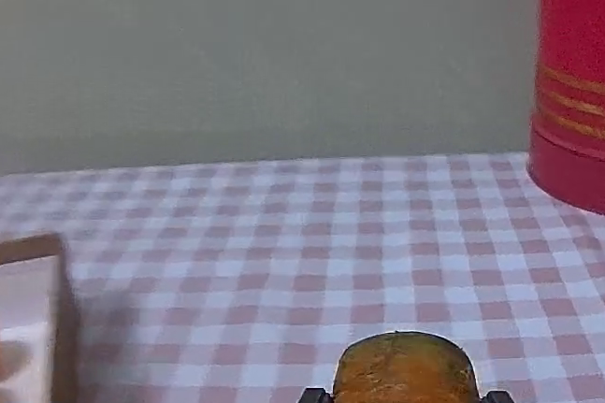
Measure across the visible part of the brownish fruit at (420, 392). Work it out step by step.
Actual span ≈ 3.0 cm
Endpoints: (334, 388), (477, 395)
Apparent span = √((477 − 334)² + (395 − 388)²) = 143 px
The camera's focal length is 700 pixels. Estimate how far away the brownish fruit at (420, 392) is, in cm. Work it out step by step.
Depth = focal length × actual span ÷ apparent span = 700 × 3.0 ÷ 143 = 14.7 cm
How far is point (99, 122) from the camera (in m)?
0.52
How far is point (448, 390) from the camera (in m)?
0.14
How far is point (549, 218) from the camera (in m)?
0.41
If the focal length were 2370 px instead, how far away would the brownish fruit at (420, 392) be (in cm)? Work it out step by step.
Depth = focal length × actual span ÷ apparent span = 2370 × 3.0 ÷ 143 = 49.7 cm
